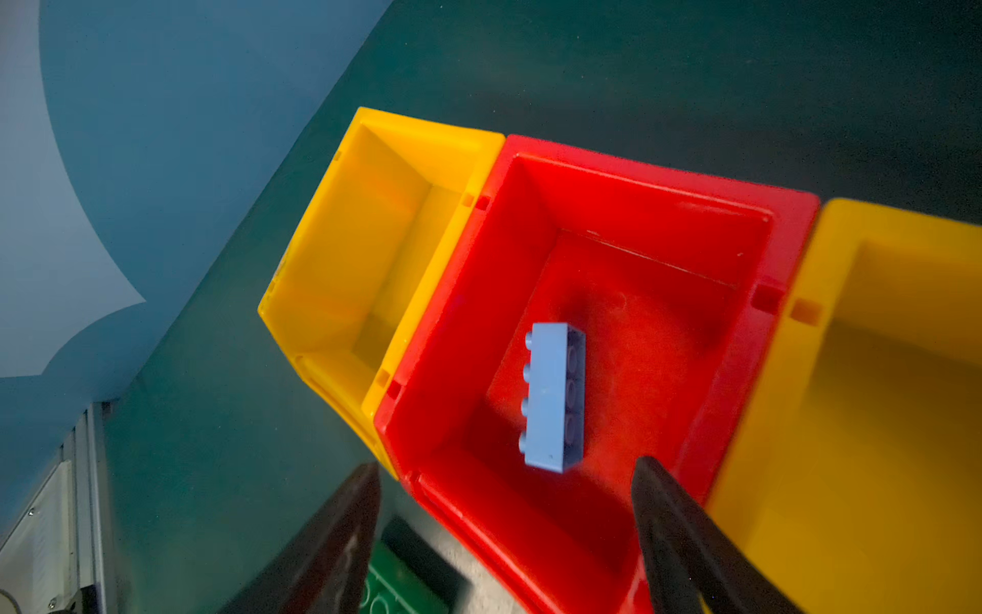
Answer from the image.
In this image, how far are the gripper's fingertips from the light blue plastic brick near (550, 442)? A rough figure will do. Spell it out. Answer: Three inches
